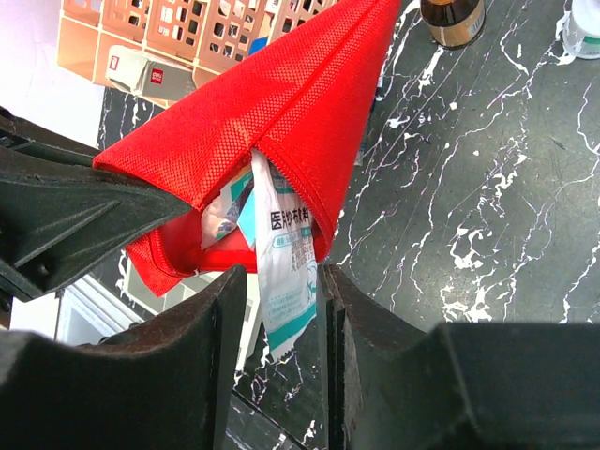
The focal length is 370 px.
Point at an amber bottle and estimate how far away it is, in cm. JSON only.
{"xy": [455, 21], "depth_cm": 27.4}
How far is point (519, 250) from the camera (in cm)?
33.1
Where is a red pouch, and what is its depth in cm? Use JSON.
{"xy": [294, 102], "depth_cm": 13.2}
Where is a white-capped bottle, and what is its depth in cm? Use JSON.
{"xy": [582, 25], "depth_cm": 24.1}
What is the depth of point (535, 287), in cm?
32.8
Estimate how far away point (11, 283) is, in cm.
15.4
